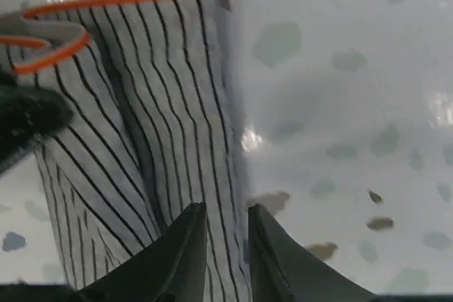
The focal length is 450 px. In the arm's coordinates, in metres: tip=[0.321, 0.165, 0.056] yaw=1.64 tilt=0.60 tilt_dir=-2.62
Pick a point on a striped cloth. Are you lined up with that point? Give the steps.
Striped cloth: pixel (135, 62)
Going straight down, the gripper lands at: (258, 166)
Error right in the picture ≈ -0.044 m
Error up in the picture ≈ 0.043 m
Picture right, in the arm's axes = (cos(yaw), sin(yaw)) = (cos(1.64), sin(1.64)) = (-0.069, 0.998)
Picture up, in the arm's axes = (-sin(yaw), cos(yaw)) = (-0.998, -0.069)
Move = error right · picture right + error up · picture up = -0.044 · (-0.069, 0.998) + 0.043 · (-0.998, -0.069) = (-0.040, -0.047) m
Target = tip + move = (0.321, 0.165) + (-0.040, -0.047) = (0.281, 0.118) m
Distance to move = √((-0.040)² + (-0.047)²) = 0.062 m
Lined up (within 0.02 m)? 0.062 ≥ 0.02, so no
